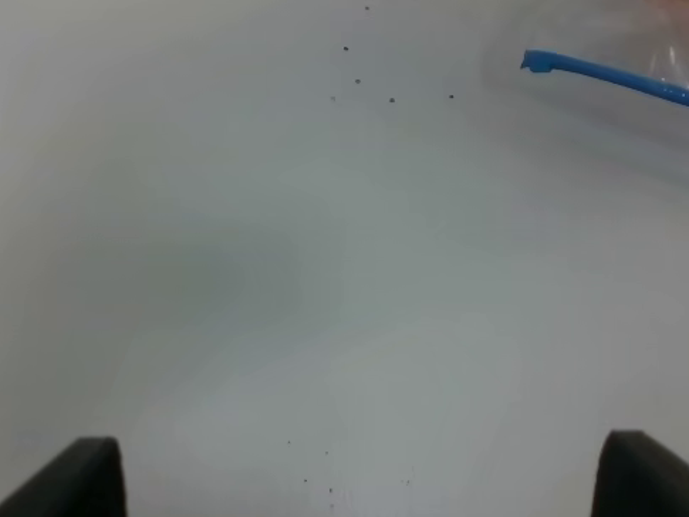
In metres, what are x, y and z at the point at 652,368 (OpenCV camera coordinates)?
(0.141, 0.051, 0.400)

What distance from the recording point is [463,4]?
1.730 ft

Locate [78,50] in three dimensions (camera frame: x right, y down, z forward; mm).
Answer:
(-151, -118, 495)

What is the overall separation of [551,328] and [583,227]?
6.3 centimetres

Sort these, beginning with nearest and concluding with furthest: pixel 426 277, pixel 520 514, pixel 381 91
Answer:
pixel 520 514 → pixel 426 277 → pixel 381 91

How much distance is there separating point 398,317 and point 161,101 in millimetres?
183

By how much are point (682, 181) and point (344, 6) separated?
218mm

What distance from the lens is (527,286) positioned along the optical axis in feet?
1.38

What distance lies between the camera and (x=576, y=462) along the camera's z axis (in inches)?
14.75

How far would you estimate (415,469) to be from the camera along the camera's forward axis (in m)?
0.37

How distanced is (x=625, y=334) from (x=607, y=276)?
0.03 metres

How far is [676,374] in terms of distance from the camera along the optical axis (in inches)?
15.71

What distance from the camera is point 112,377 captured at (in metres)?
0.39

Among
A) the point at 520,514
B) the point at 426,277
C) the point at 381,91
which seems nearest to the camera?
the point at 520,514

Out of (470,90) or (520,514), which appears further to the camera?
(470,90)

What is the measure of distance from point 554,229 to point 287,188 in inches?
5.42

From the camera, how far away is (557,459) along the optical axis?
1.229ft

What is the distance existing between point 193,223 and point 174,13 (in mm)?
153

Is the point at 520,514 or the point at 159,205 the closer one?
the point at 520,514

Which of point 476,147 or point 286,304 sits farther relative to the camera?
point 476,147

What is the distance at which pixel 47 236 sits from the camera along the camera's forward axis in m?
0.43

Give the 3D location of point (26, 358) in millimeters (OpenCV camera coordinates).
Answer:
(-144, 45, 390)

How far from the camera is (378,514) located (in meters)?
0.36
